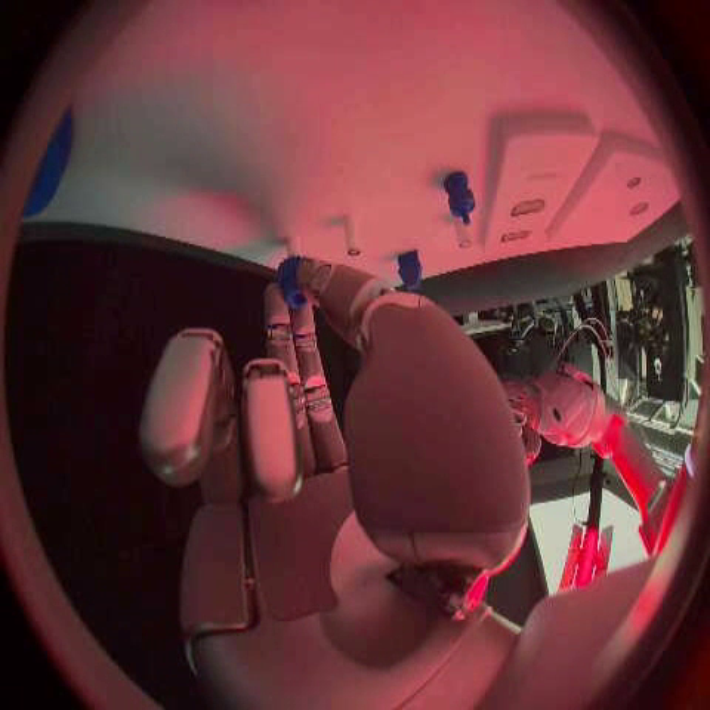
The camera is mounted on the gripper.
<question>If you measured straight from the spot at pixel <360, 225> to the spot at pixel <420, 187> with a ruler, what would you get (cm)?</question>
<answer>4.3</answer>
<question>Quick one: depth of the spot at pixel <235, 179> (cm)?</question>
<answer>6.6</answer>
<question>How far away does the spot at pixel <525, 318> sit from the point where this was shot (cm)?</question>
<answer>104.6</answer>
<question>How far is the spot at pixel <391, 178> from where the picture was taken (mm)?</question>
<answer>82</answer>
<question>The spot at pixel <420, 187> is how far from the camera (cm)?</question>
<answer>8.8</answer>
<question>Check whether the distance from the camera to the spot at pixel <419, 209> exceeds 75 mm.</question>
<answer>yes</answer>
